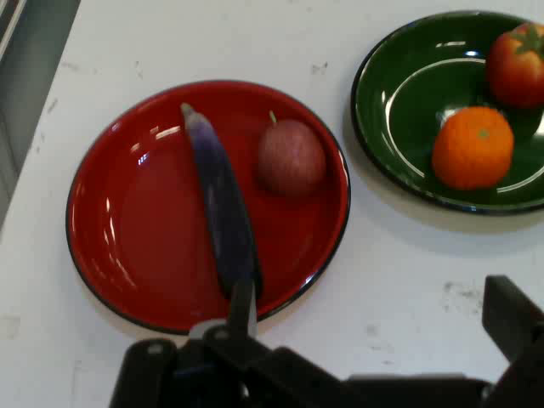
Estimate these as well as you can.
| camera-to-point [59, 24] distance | 75.0 cm |
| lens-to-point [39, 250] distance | 47.2 cm |
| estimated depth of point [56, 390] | 41.1 cm |
